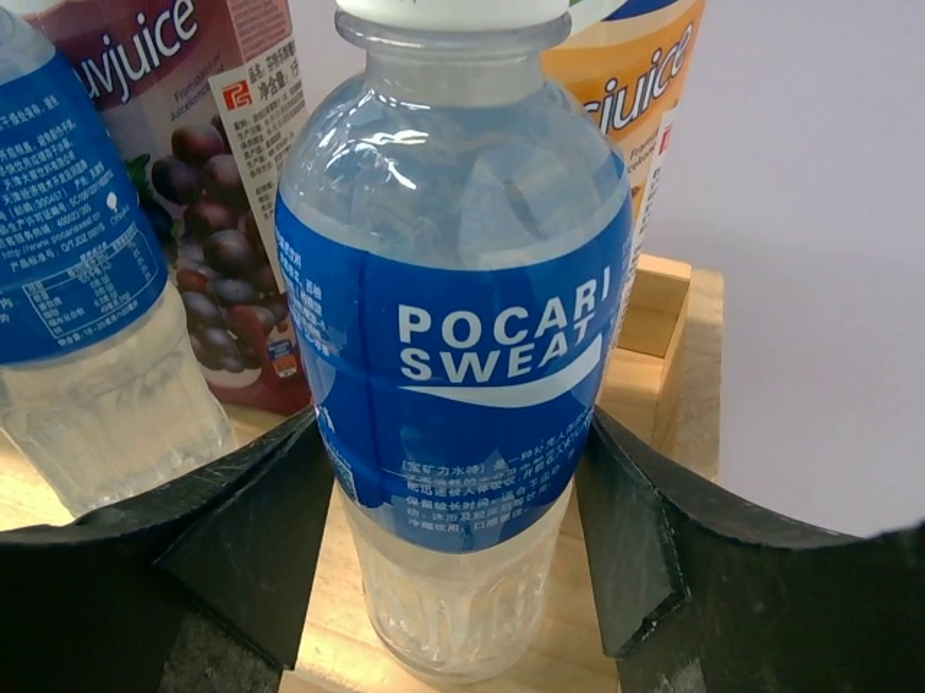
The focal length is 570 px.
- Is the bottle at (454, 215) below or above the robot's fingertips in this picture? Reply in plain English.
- In the picture, the bottle at (454, 215) is above the robot's fingertips.
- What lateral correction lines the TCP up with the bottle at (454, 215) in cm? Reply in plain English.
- The sideways correction needed to align the end effector with the bottle at (454, 215) is 0.3 centimetres right.
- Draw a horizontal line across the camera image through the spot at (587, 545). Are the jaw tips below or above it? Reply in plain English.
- In the camera image, the jaw tips are above the spot at (587, 545).
